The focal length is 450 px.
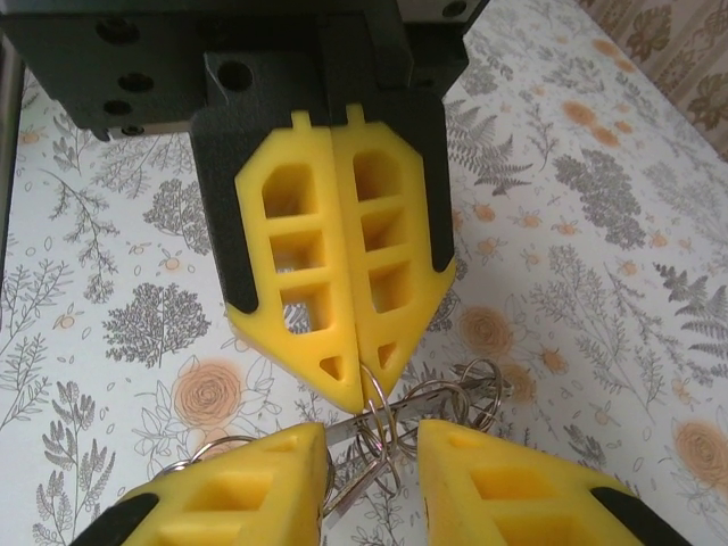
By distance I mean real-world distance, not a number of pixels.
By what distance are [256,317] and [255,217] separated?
0.064ft

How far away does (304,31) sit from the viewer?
8.9 centimetres

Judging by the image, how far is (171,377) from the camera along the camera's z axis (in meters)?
0.269

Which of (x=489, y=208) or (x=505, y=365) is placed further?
(x=489, y=208)

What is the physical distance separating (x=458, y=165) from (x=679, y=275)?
22.3 centimetres

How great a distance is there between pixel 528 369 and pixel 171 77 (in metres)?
0.296

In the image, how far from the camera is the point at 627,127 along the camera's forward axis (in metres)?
0.510

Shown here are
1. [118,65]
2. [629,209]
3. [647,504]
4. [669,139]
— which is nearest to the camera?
[118,65]

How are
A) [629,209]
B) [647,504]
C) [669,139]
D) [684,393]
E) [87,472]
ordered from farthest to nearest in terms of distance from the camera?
1. [669,139]
2. [629,209]
3. [684,393]
4. [647,504]
5. [87,472]

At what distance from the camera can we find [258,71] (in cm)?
8.5

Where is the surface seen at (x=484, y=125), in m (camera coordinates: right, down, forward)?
(0.121, -0.153, 0.461)

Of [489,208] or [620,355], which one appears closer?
[620,355]

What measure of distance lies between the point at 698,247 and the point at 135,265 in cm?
49.3

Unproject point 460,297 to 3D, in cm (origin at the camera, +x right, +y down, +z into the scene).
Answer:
(7.1, 1.9, 34.0)

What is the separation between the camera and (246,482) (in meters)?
0.070

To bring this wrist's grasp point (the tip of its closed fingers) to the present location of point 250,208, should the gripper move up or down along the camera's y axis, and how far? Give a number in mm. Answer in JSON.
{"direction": "up", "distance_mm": 48}

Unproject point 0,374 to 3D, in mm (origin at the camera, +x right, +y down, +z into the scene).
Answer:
(-210, 59, 252)

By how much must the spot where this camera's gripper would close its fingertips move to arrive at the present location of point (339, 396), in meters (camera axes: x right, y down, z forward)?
(-0.007, -0.008, 0.005)

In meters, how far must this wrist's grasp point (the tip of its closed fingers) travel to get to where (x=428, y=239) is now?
0.045

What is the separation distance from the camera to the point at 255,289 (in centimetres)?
8.7

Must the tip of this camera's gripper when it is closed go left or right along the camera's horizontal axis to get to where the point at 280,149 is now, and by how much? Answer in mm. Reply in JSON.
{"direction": "left", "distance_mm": 18}

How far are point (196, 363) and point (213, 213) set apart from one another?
219 mm

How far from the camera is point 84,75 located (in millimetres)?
84

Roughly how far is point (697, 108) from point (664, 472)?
49.3 cm

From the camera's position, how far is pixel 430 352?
0.311 meters

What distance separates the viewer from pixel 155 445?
24.7 cm

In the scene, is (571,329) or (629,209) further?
(629,209)
